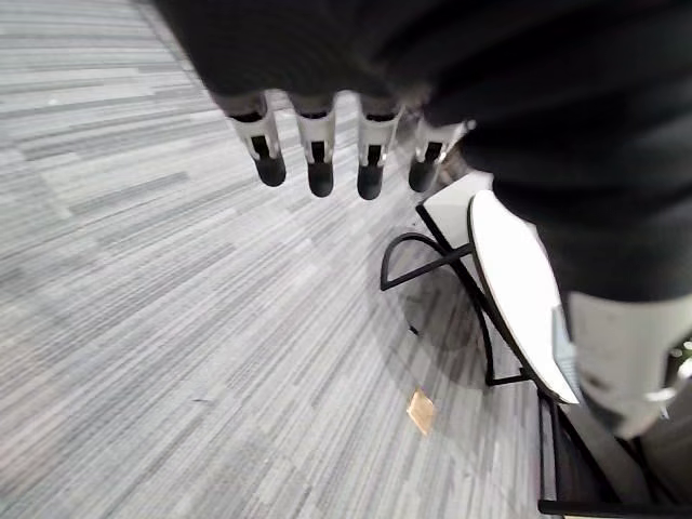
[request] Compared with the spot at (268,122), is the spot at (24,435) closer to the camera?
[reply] No
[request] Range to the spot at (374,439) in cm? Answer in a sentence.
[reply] The spot at (374,439) sits about 74.9 centimeters away.
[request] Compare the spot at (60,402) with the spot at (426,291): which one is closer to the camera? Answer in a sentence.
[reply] The spot at (60,402) is closer.
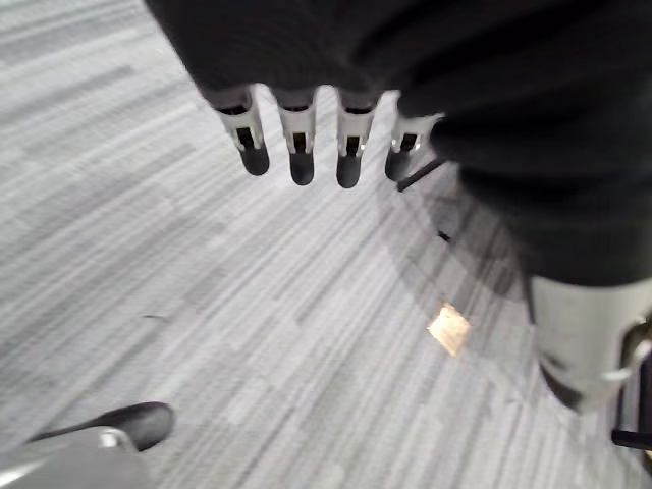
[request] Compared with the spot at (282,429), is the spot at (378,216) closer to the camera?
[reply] No
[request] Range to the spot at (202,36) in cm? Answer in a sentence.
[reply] The spot at (202,36) sits about 6.6 centimeters away.
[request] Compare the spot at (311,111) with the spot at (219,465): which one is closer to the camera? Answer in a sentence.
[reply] The spot at (311,111) is closer.
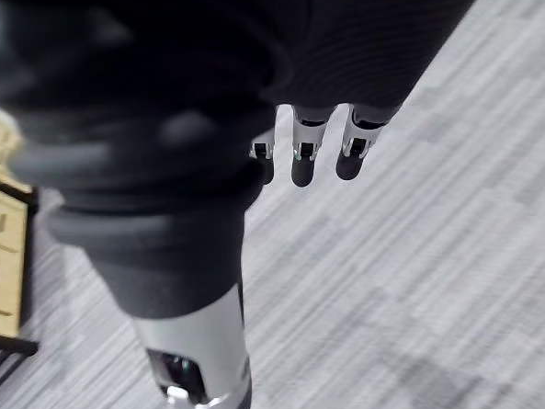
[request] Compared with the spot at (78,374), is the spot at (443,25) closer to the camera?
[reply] Yes
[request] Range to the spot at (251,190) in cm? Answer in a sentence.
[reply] The spot at (251,190) sits about 6.9 centimeters away.
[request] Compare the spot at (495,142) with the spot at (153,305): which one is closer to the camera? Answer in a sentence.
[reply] The spot at (153,305) is closer.
